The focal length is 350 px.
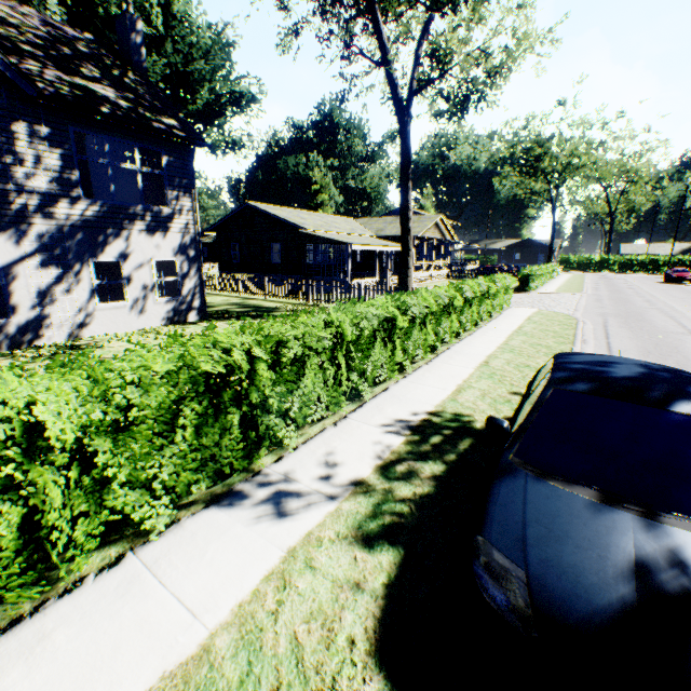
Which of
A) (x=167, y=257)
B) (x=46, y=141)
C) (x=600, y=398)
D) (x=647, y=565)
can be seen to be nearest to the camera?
(x=647, y=565)

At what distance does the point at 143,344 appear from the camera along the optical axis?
397 cm

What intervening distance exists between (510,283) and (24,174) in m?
19.5

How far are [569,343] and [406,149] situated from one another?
421 inches

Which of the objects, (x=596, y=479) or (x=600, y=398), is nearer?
(x=596, y=479)

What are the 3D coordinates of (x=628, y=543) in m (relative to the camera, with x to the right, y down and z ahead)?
(1.80, 1.26, 2.19)

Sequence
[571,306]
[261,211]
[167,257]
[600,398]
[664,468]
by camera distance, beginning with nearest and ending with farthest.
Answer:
[664,468]
[600,398]
[167,257]
[571,306]
[261,211]

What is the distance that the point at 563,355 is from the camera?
4320 millimetres

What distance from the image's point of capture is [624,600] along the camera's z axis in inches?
76.0

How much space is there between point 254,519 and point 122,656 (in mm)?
1412

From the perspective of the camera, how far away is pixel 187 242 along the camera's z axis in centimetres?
1380

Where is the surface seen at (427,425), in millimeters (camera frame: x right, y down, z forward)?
(1334, 1316, 5652)

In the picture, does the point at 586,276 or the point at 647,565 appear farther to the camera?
the point at 586,276

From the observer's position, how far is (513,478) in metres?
2.78

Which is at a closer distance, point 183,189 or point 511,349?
point 511,349

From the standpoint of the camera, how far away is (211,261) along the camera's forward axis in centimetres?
5897

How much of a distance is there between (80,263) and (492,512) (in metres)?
13.3

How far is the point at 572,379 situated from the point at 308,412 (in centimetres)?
342

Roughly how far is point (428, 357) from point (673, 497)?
6.87m

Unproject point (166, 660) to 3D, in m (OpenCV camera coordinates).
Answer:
(-1.22, 2.16, 2.37)

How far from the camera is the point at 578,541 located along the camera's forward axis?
2242mm

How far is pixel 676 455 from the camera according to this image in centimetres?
267

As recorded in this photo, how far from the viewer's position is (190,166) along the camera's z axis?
1344 cm
